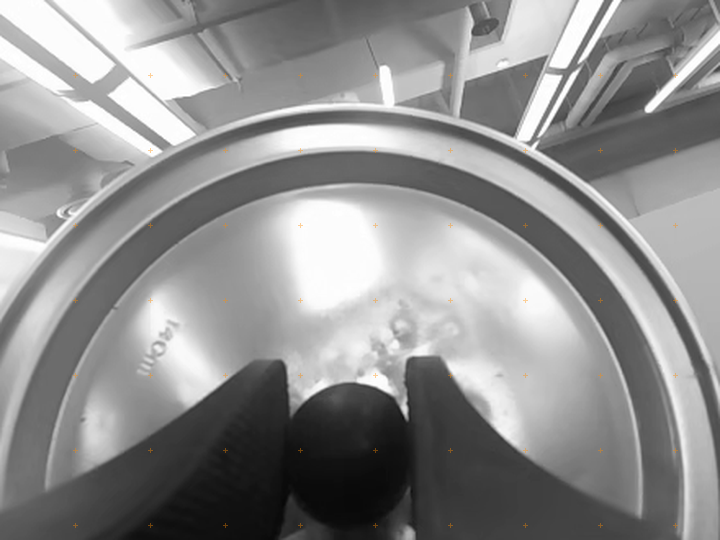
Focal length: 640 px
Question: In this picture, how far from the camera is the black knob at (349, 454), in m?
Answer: About 0.12 m

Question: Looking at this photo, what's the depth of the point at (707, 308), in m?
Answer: About 0.50 m

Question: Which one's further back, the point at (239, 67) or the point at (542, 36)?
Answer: The point at (542, 36)

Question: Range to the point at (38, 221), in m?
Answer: About 3.97 m

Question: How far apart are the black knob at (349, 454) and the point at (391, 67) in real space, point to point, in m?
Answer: About 3.51 m

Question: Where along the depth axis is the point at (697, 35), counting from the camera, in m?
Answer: About 3.89 m

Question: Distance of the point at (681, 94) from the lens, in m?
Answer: About 4.51 m

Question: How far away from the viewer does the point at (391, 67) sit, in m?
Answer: About 3.44 m

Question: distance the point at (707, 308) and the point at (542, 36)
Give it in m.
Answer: About 3.46 m

